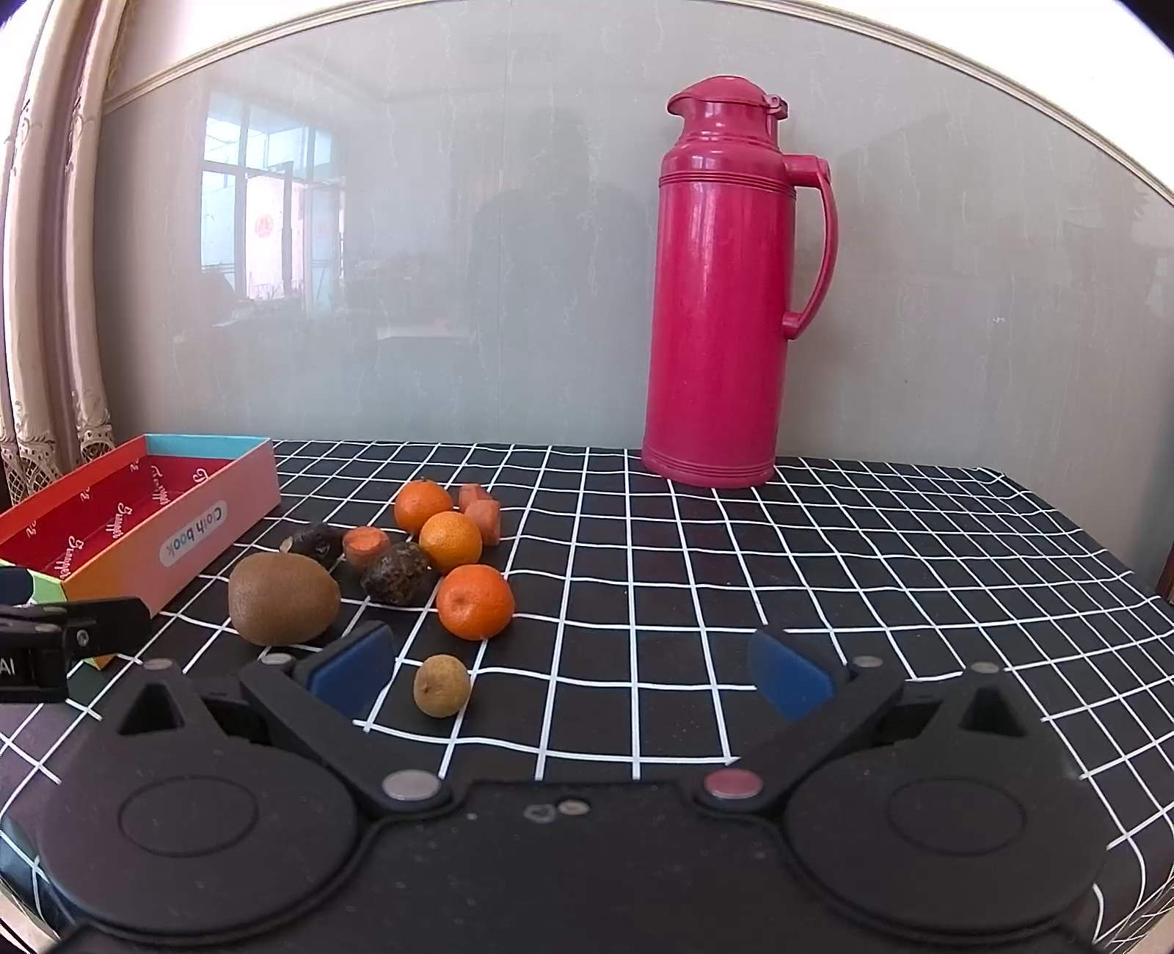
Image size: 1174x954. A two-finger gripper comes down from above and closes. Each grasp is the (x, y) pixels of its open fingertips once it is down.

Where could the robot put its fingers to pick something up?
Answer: [[423, 619], [530, 622]]

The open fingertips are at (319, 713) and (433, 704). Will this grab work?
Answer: No

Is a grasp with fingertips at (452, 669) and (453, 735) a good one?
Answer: Yes

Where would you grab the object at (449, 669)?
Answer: [[392, 738], [488, 665]]

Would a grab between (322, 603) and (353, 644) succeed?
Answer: No

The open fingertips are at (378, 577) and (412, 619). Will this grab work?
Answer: Yes

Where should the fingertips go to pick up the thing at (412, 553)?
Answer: [[357, 591], [440, 597]]

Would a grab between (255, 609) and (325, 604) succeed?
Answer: No

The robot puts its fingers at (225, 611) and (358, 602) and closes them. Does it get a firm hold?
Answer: Yes

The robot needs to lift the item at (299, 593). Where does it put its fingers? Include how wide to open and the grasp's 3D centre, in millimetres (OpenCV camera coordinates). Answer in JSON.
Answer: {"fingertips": [[216, 623], [362, 603]], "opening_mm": 87, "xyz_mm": [-156, 63, 260]}

